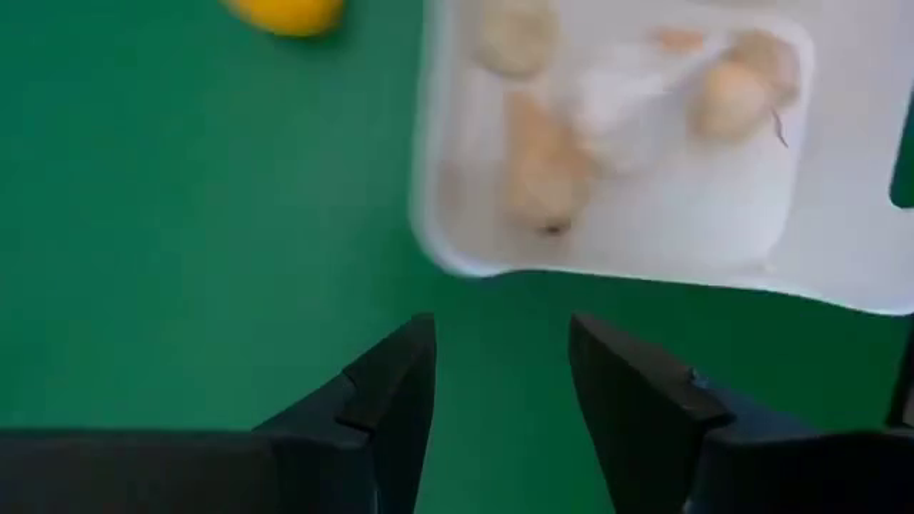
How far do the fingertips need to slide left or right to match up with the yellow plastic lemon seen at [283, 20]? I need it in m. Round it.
Roughly 0.08 m left for the yellow plastic lemon seen at [283, 20].

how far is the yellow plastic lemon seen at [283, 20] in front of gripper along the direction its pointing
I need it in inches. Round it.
5 in forward.

